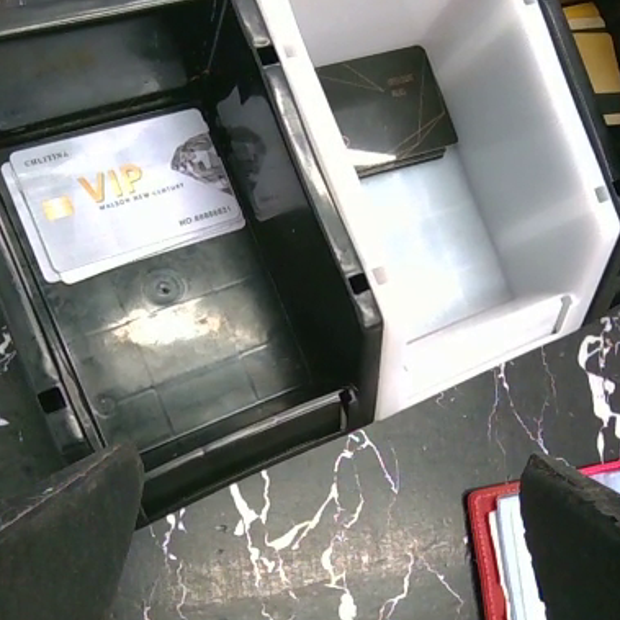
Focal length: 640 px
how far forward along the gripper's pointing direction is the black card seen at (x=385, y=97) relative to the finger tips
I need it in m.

0.235

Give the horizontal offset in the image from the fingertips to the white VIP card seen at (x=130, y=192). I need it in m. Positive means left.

0.090

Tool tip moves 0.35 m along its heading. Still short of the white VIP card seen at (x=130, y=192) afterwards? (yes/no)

No.

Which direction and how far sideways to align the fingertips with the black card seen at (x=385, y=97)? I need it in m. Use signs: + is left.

-0.025

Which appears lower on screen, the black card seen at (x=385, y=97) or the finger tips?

The finger tips.

